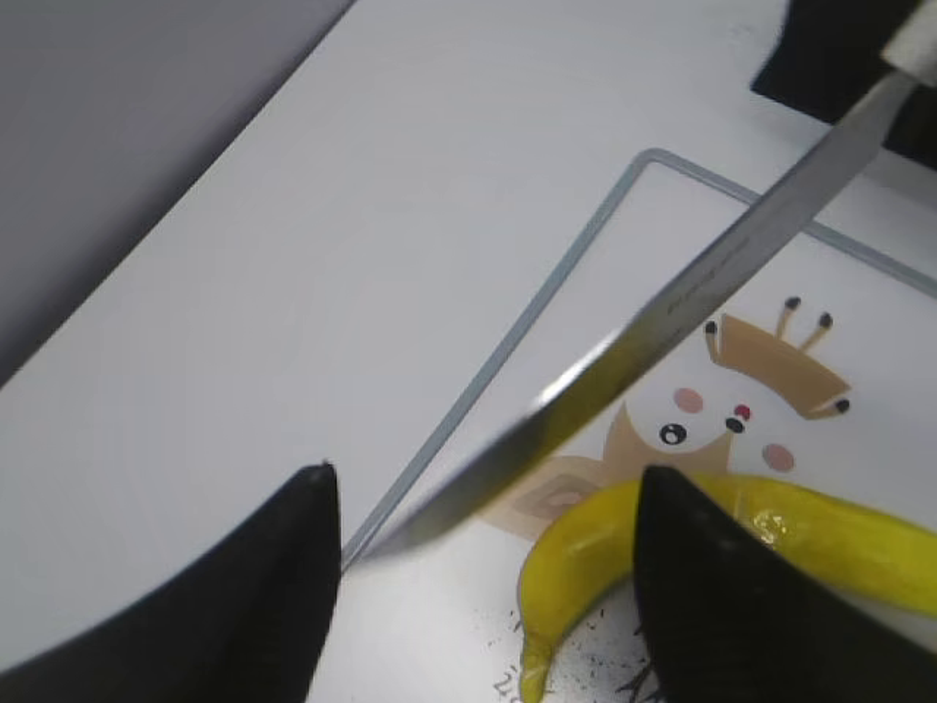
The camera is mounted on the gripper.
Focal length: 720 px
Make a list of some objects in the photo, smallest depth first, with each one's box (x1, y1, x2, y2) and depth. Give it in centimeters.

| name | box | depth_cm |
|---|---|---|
| yellow banana | [518, 475, 937, 703] | 27.0 |
| white cutting board | [312, 165, 937, 703] | 31.5 |

